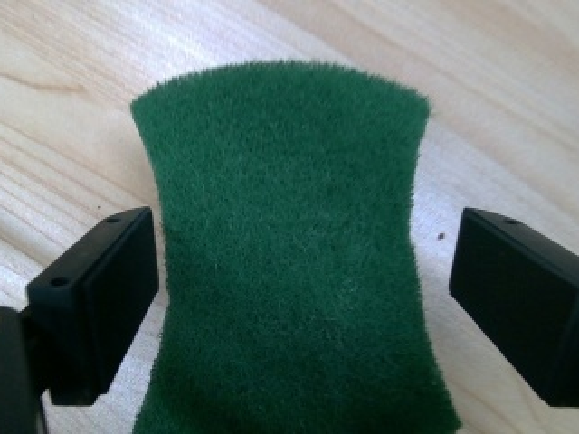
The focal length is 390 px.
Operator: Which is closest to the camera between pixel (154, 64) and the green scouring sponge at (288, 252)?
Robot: green scouring sponge at (288, 252)
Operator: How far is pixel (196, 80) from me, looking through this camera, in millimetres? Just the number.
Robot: 97
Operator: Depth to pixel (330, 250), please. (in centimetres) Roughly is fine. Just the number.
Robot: 9
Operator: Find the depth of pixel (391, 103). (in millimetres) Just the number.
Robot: 100
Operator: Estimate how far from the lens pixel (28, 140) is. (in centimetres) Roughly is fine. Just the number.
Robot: 12
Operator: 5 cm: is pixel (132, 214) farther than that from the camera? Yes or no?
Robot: Yes.
